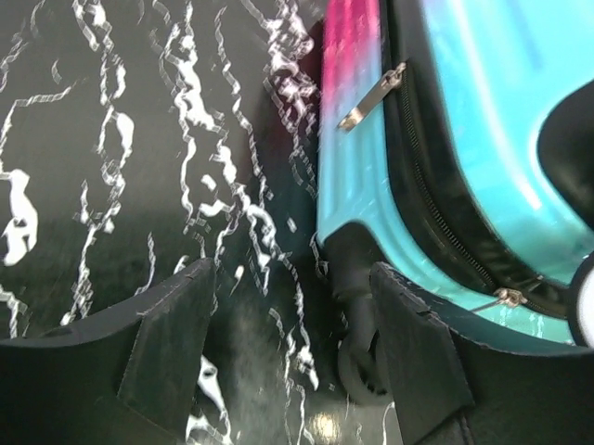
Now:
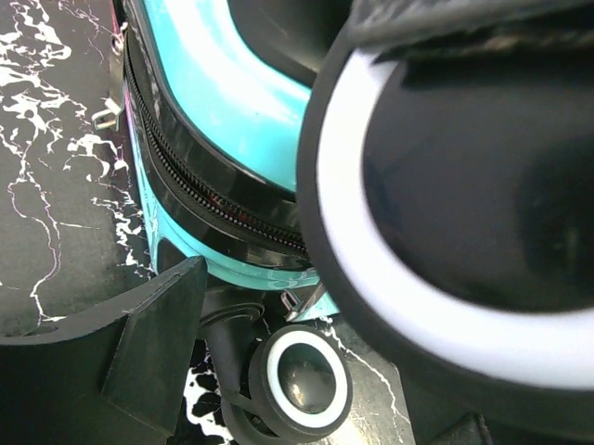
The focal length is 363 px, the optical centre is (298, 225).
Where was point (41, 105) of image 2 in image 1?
[300, 90]
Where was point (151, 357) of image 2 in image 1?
on the gripper
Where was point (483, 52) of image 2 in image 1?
moved
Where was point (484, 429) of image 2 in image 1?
on the gripper
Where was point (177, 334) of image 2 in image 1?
on the gripper
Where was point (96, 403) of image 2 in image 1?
on the gripper
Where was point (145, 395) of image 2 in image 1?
on the gripper
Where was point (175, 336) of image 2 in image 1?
on the gripper
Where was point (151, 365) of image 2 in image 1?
on the gripper
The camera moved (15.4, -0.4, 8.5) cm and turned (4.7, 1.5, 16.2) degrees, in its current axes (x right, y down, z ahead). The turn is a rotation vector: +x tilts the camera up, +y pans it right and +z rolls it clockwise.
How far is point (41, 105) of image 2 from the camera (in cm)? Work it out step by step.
Same point in image 1: (300, 90)
Lens distortion: small
Corrected for the turn = (300, 90) rotated by (-4.7, -1.5, -16.2) degrees = (258, 128)
Disparity in x = 258 - 41 = 217 px
Pixels from centre = 258 - 298 = -40 px
Depth = (focal length × move right - pixels from centre × move ahead) / disparity = (363 × 15.4 - (-40) × 8.5) / 217 = (5590.2 - (-340)) / 217 = 5930.2 / 217 = 27.3 cm
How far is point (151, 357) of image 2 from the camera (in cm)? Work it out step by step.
Same point in image 1: it moves with the camera, so can't triangulate
Depth by eye ≈ 9.4 cm
